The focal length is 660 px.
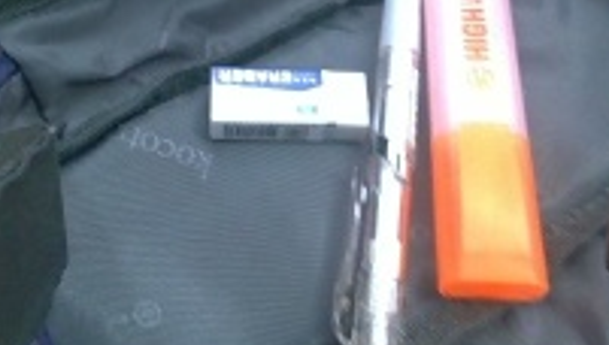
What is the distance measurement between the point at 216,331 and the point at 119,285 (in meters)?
0.03

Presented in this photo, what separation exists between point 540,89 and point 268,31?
8.3 centimetres

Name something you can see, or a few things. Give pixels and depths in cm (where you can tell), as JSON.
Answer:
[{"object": "clear pen", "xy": [383, 210]}, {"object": "orange highlighter", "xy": [486, 164], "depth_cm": 16.3}, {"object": "small white eraser", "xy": [289, 104], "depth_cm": 17.9}]

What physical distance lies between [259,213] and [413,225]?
4.0cm

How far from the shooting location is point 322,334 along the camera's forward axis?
0.520ft

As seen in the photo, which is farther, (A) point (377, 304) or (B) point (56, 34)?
(B) point (56, 34)

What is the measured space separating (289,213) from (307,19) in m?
0.06

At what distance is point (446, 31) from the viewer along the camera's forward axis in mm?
186

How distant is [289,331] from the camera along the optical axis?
158 mm

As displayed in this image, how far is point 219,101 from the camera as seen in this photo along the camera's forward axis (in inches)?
6.95

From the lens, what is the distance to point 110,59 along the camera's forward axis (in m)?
0.18

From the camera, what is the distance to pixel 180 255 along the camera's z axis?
16.5 cm

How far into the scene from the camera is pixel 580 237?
0.17m

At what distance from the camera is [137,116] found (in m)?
0.18

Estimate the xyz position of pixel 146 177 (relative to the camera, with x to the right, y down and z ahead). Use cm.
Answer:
(-4.2, 0.1, 17.4)

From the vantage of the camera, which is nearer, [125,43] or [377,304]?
[377,304]

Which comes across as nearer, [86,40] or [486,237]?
[486,237]

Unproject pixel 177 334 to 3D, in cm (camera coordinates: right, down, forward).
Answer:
(-3.0, 3.7, 15.5)
